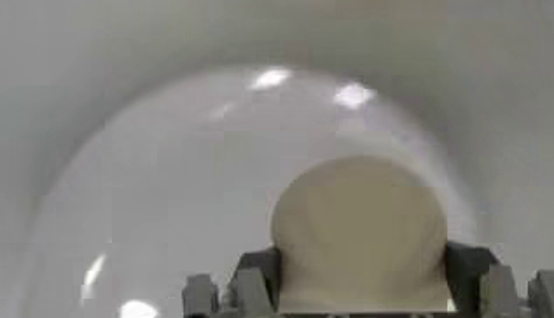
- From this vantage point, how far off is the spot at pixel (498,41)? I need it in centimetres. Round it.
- ~42 cm
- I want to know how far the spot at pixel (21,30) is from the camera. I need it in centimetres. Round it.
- ~40 cm
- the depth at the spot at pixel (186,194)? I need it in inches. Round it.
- ~16 in
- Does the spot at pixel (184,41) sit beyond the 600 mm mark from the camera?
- no
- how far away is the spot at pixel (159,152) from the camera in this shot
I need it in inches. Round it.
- ~15 in
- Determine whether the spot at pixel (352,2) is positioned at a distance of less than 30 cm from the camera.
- no
